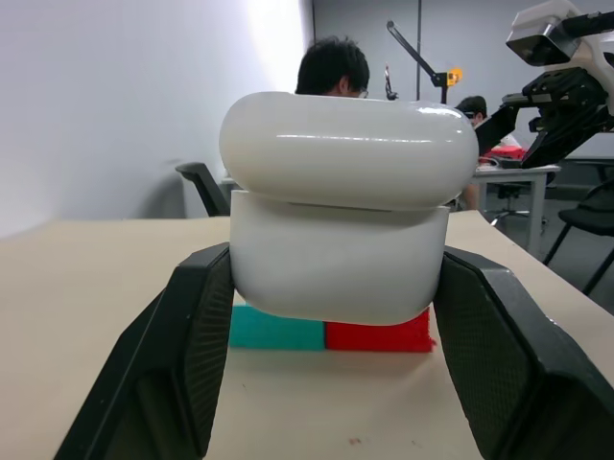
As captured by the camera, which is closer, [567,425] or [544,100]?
[567,425]

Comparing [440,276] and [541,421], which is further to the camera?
[440,276]

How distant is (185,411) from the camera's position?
0.206ft

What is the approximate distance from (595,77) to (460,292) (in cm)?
26.8

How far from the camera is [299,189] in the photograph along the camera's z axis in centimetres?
7.7

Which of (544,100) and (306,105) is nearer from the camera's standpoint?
(306,105)

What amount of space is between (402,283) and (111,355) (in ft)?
0.193

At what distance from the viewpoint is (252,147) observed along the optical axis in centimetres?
7.6

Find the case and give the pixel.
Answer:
(341, 220)

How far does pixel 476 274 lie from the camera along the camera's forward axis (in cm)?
7.6

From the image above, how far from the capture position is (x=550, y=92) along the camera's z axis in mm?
261

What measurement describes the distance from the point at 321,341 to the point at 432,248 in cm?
20.4

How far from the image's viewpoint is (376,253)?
0.082 metres

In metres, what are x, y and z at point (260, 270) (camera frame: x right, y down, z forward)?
(-0.010, 0.009, 0.087)

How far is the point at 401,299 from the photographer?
8.4 cm

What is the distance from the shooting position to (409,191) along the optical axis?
0.074 meters

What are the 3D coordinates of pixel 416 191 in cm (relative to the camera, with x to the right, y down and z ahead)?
(2.2, -0.8, 7.4)
